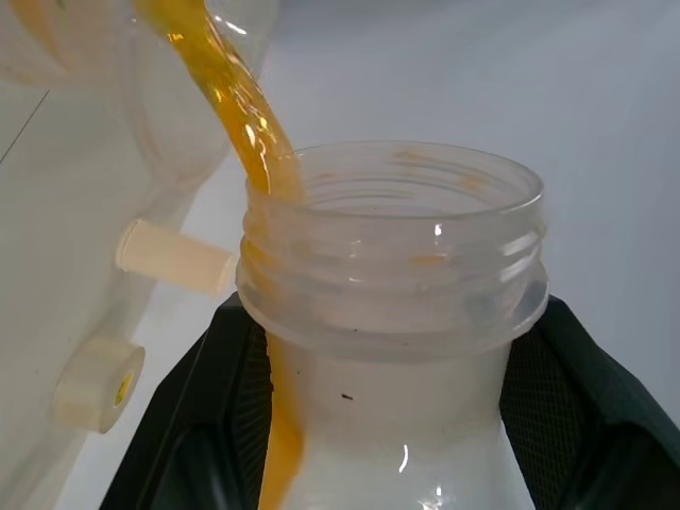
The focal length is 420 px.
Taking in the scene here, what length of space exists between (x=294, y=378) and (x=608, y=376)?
5.1 cm

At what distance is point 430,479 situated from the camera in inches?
3.48

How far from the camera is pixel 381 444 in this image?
0.269 ft

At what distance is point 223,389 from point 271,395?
0.02 metres

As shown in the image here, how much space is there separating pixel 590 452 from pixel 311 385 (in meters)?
0.04

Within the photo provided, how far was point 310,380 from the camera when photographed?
2.95 inches

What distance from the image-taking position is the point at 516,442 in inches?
3.02

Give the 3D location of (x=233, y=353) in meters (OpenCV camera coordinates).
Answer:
(-0.016, 0.016, 0.067)

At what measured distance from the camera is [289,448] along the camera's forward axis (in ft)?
0.28

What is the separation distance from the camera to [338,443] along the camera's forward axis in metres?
0.08

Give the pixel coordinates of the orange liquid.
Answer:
[228, 101]

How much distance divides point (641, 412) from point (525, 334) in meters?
0.02

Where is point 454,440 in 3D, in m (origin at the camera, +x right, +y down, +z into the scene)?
(0.024, 0.038, 0.084)

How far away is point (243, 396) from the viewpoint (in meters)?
0.06

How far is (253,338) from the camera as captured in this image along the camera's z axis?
0.232ft
